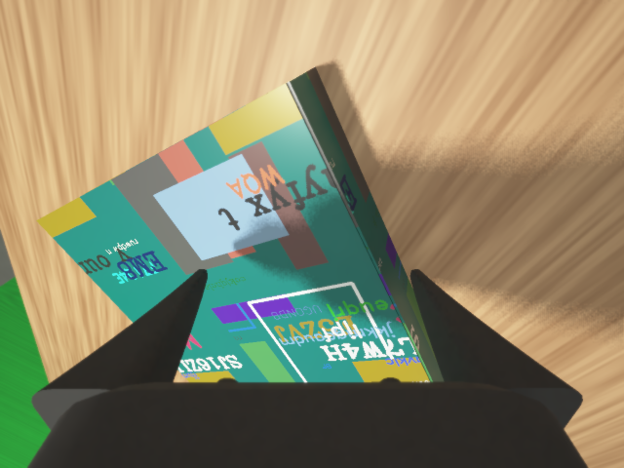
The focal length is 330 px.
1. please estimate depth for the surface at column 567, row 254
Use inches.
The surface at column 567, row 254 sits about 5.7 inches away.
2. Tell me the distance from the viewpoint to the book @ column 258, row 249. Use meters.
0.149 meters or so.
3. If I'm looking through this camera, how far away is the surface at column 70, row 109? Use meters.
Around 0.176 meters.
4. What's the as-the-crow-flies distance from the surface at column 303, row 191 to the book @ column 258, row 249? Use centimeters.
About 3.8 centimeters.
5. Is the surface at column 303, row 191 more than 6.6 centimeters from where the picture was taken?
Yes
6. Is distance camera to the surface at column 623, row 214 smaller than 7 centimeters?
No
